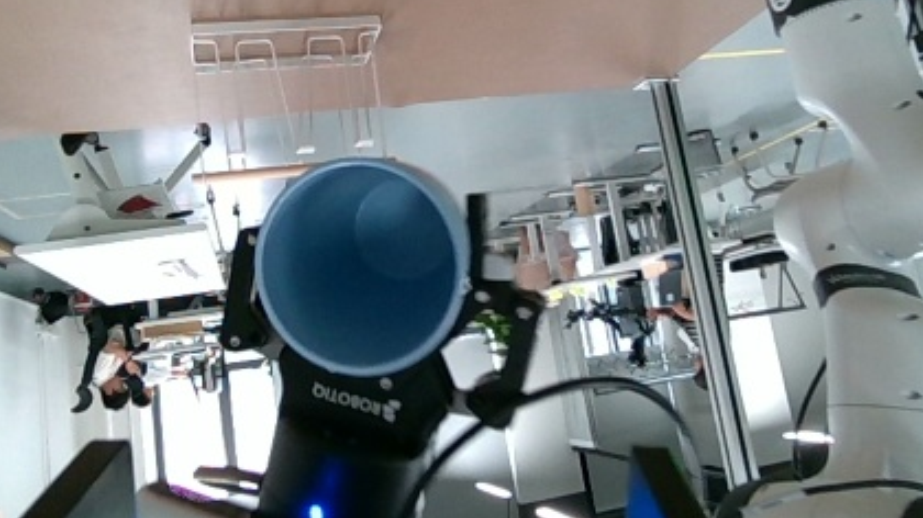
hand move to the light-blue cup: Left by 2.0 cm; up by 0.3 cm; forward by 18.1 cm.
